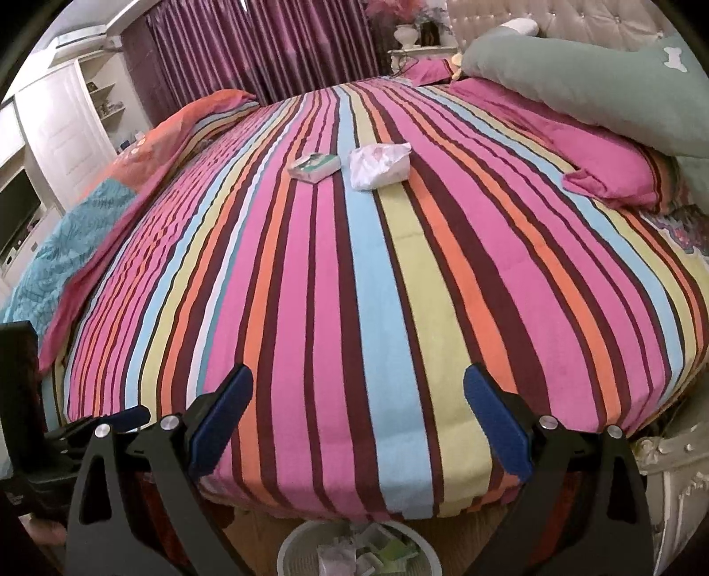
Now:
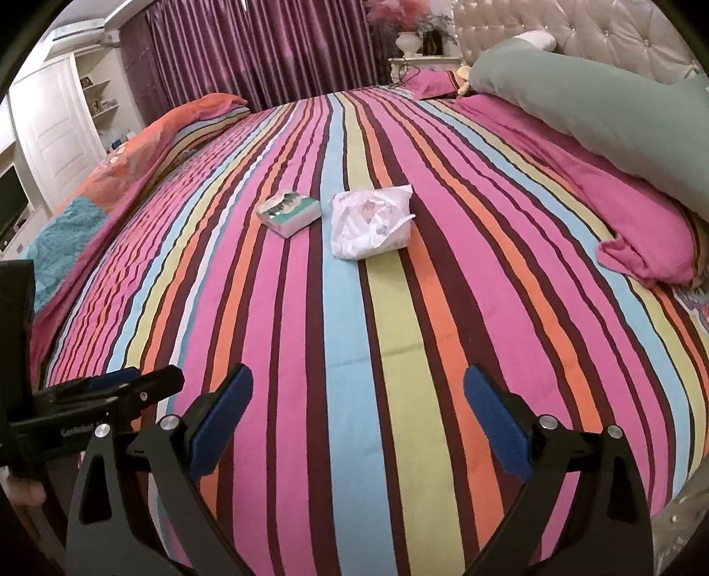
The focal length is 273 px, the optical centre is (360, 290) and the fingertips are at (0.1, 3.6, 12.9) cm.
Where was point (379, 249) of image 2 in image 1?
[387, 176]
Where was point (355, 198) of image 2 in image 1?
[367, 148]
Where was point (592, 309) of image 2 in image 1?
[556, 213]
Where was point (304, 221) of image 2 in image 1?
[328, 172]
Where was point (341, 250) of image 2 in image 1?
[359, 183]
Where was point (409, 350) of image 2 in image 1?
[413, 235]
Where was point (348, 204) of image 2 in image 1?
[362, 152]
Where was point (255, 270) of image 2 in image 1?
[291, 205]
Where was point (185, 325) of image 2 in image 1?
[231, 249]
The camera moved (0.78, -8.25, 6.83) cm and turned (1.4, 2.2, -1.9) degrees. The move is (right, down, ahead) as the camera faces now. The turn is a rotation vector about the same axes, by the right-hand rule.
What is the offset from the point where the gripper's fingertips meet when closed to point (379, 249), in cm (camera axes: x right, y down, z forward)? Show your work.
In image 1: (387, 176)
Lens distortion: too large to triangulate
Estimated depth ≈ 21.1 cm
Right of the camera = (x - centre x) * depth / focal length = (379 - 360) * 21.1 / 273 = 1.5 cm
Down from the camera = (y - centre y) * depth / focal length = (249 - 290) * 21.1 / 273 = -3.2 cm
Offset = (right, down, depth) - fingertips = (1.5, -3.2, 21.1) - (0.1, 3.6, 12.9) = (1.4, -6.8, 8.2) cm
Between the fingers? no
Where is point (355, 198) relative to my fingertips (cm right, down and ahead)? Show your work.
In image 1: (367, 148)
Lens distortion: too large to triangulate
Estimated depth ≈ 23.7 cm
Right of the camera ≈ -0.4 cm
Down from the camera ≈ -8.3 cm
Offset = (right, down, depth) - fingertips = (-0.4, -8.3, 23.7) - (0.1, 3.6, 12.9) = (-0.5, -11.9, 10.8) cm
Between the fingers? no
